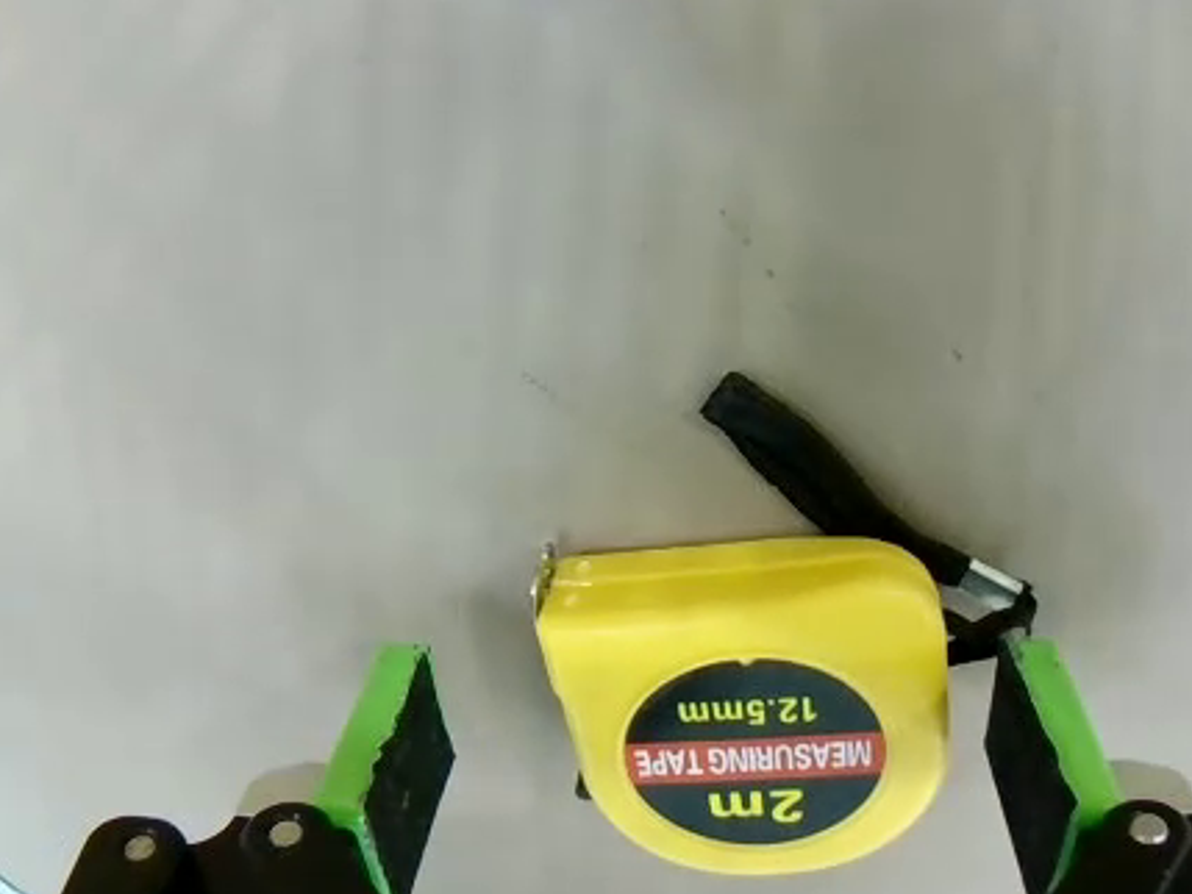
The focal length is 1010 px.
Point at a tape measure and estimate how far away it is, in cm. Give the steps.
Location: (754, 687)
Endpoints: (568, 721), (945, 695)
Apparent span = √((945 − 568)² + (721 − 695)²) = 378 px
True span ≈ 5.6 cm
Depth = focal length × true span ÷ apparent span = 1010 × 5.6 ÷ 378 = 15.0 cm
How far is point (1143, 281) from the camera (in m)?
0.137
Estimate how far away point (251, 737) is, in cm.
17.7
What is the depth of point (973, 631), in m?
0.154
